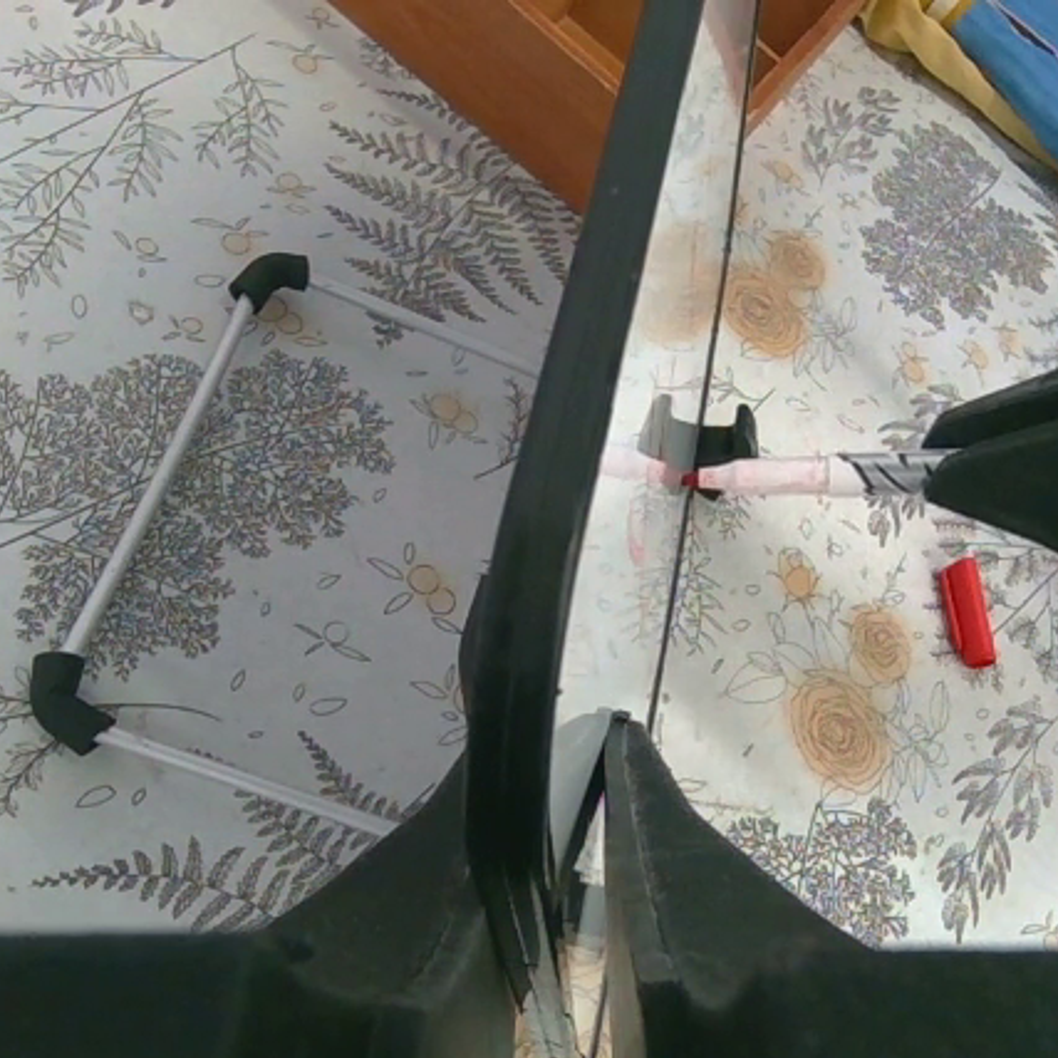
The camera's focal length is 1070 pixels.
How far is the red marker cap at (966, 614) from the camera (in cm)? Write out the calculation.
Physical size ~ 4.0 cm
Endpoints: (957, 560), (976, 667)
Apparent size = sqrt((976 - 957)**2 + (667 - 560)**2) = 109 px
Depth = focal length * physical size / apparent size = 1070 * 4.0 / 109 = 39.3 cm
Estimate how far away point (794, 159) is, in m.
0.470
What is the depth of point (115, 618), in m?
0.259
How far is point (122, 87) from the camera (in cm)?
32.3
